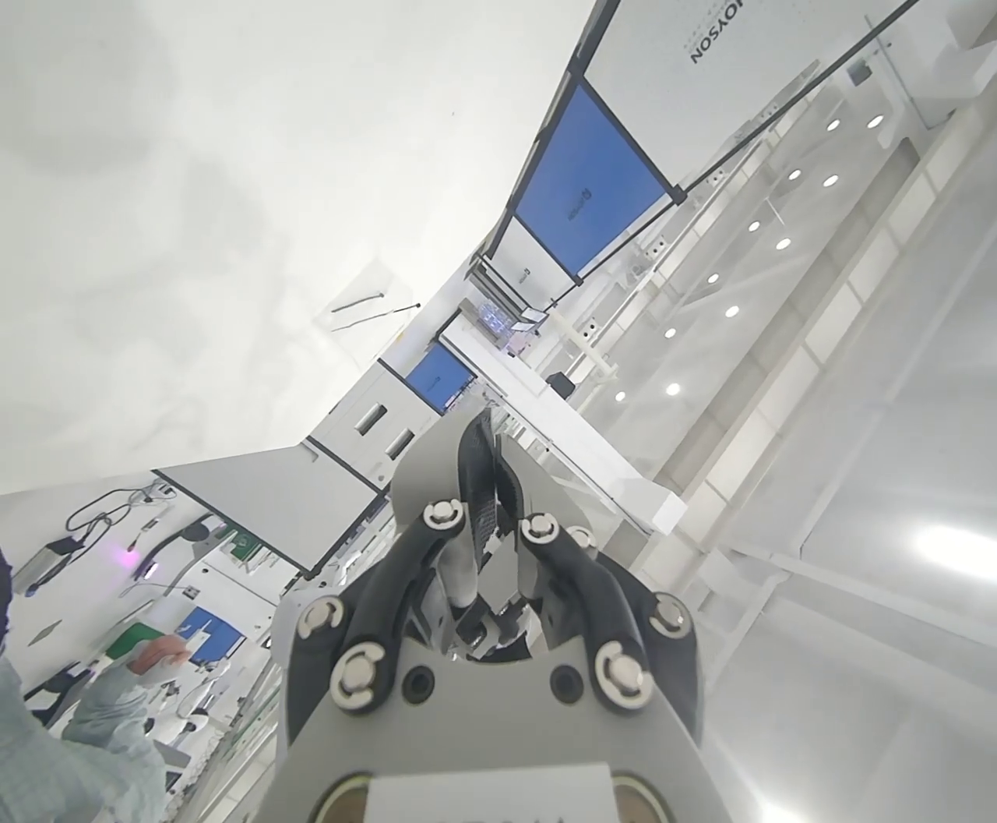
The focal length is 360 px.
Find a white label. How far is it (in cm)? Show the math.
Pixel: (558, 792)
Edges: (369, 792), (612, 792)
Apparent size = 612 − 369 = 243 px
True size ≈ 3.2 cm
Depth = focal length × true size ÷ apparent size = 360 × 3.2 ÷ 243 = 4.7 cm
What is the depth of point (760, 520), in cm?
273.7
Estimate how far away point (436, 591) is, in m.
0.085
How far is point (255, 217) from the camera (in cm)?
19.7
